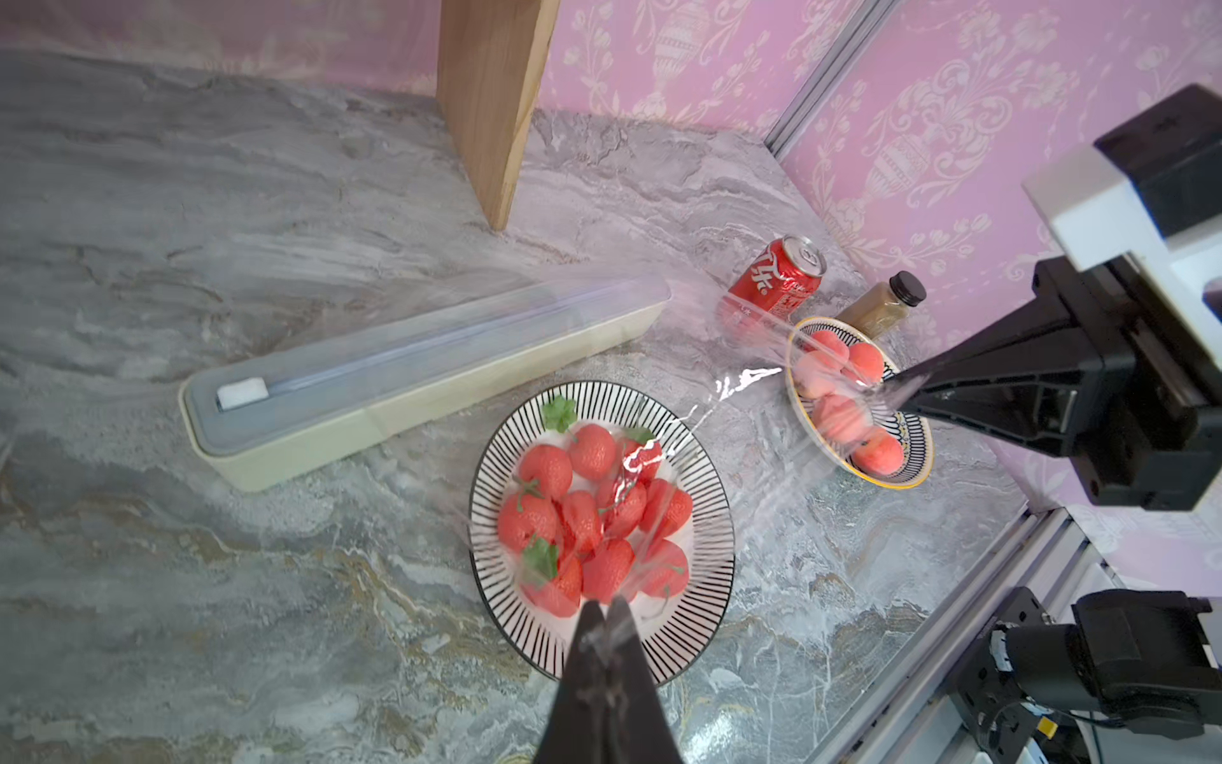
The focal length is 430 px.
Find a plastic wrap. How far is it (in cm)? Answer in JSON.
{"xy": [729, 390], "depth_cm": 46.9}
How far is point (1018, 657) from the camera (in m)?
0.40
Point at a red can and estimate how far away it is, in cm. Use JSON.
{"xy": [777, 276], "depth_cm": 43.0}
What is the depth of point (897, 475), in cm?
46.7
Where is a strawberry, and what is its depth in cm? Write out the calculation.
Location: (549, 470)
Edges: (526, 452), (570, 486)
Size in pixels = √((570 - 526)² + (486 - 452)²) = 56 px
Physical size ≈ 3.9 cm
Distance = focal length · physical size / size in pixels = 430 · 3.9 / 56 = 29.9 cm
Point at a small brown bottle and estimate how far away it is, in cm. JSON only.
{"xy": [879, 305], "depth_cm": 53.2}
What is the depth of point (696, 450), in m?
0.37
